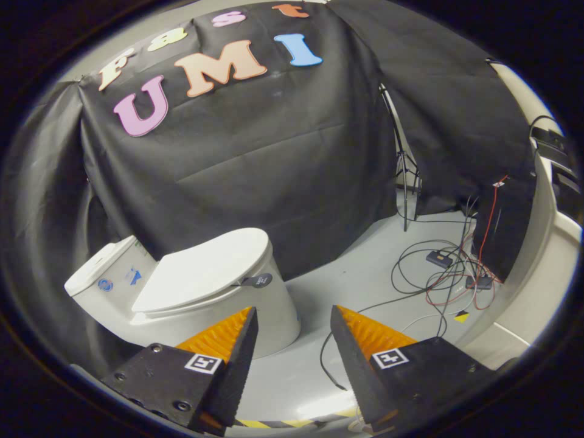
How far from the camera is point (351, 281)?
2.206 feet

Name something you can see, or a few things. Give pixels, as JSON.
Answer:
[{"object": "white curved panel", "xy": [540, 267]}, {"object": "thin stand", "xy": [406, 177]}, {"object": "white toilet", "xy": [175, 292]}, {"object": "tank", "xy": [102, 274]}]

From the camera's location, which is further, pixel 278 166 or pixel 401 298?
pixel 278 166

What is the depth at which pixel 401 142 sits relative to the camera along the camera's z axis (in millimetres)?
814

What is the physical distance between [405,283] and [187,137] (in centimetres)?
99.7

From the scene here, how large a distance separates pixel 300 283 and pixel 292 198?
40.3cm

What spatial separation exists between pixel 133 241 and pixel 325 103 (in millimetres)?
974

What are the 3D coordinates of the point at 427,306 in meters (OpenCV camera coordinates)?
(0.387, 0.287, 0.403)

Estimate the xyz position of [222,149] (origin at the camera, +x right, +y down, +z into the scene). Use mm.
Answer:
(-264, -300, 666)

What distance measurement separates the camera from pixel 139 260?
1.711 ft

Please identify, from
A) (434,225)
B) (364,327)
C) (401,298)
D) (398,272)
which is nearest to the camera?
(364,327)

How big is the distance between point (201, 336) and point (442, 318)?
22.22 inches

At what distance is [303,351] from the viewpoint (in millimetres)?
420

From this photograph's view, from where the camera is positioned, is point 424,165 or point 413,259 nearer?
point 413,259

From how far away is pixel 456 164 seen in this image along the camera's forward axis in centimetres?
65.7

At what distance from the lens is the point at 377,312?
1.575ft

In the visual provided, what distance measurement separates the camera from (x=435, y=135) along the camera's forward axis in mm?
650

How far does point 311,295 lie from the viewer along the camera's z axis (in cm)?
67.0
